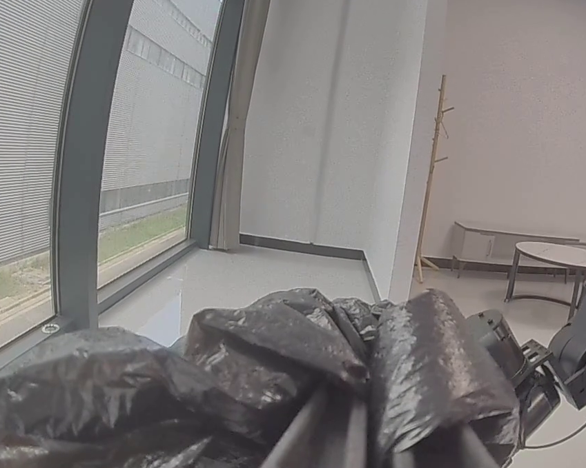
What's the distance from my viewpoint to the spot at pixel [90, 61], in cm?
Around 118.1 cm.

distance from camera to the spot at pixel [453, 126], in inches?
Roughly 102.6 in from the viewpoint.

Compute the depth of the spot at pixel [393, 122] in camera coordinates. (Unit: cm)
It's 219.3 cm away.

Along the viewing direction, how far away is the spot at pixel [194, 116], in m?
2.492 m.

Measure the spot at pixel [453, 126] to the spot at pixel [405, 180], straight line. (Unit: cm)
That's roughly 127.4 cm.

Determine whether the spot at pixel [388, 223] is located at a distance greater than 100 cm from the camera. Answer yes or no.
Yes

